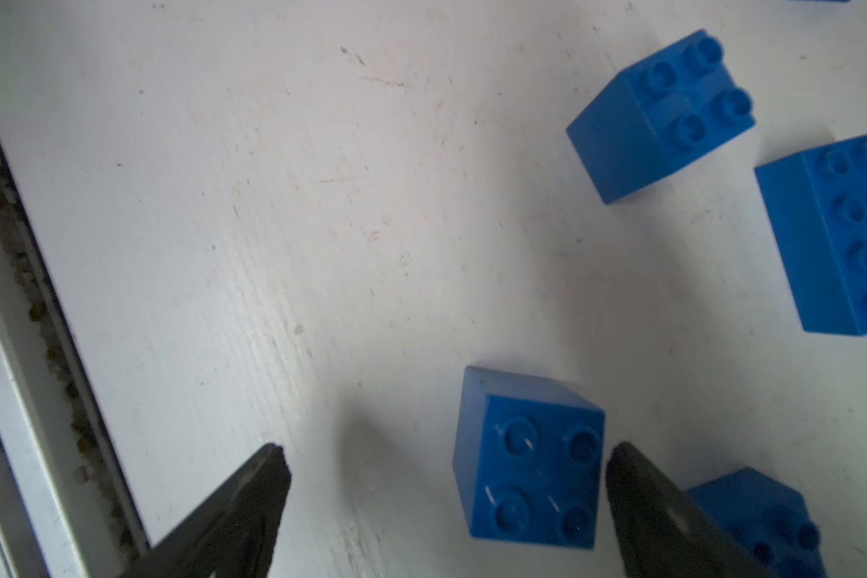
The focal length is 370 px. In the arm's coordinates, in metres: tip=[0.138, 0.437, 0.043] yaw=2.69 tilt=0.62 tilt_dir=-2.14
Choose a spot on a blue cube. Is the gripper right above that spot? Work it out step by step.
Blue cube: at (531, 457)
Going straight down, the gripper lands at: (442, 425)
Offset right in the image ≈ 0.020 m
Offset up in the image ≈ 0.003 m
Image right, in the arm's axes = (cos(yaw), sin(yaw)) = (cos(2.69), sin(2.69)) = (-0.900, 0.436)
Image up, in the arm's axes = (-sin(yaw), cos(yaw)) = (-0.436, -0.900)
Move = offset right × image right + offset up × image up = 0.020 × (-0.900, 0.436) + 0.003 × (-0.436, -0.900) = (-0.019, 0.006) m
Target = tip + move = (0.138, 0.437) + (-0.019, 0.006) = (0.119, 0.443) m
Length of the move = √((-0.019)² + 0.006²) = 0.01992 m
Lined up (within 0.02 m)? 0.01992 < 0.02, so yes
